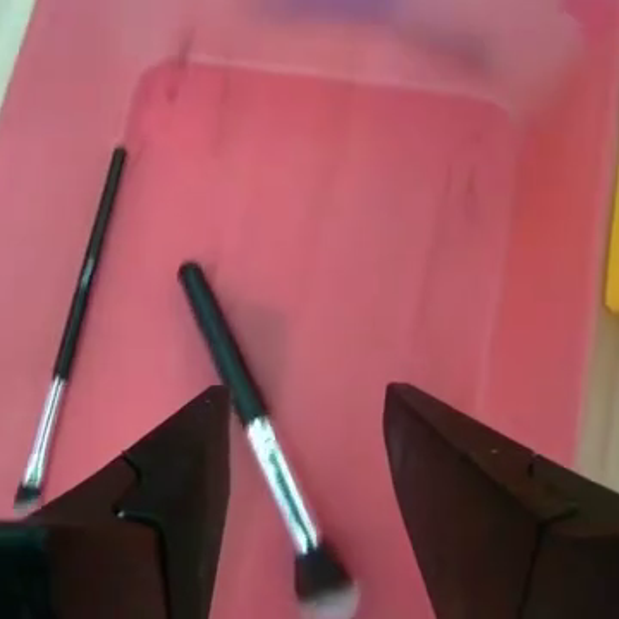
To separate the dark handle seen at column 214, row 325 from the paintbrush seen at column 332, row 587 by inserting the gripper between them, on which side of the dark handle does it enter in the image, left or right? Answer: right
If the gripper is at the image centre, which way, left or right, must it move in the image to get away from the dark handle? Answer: right
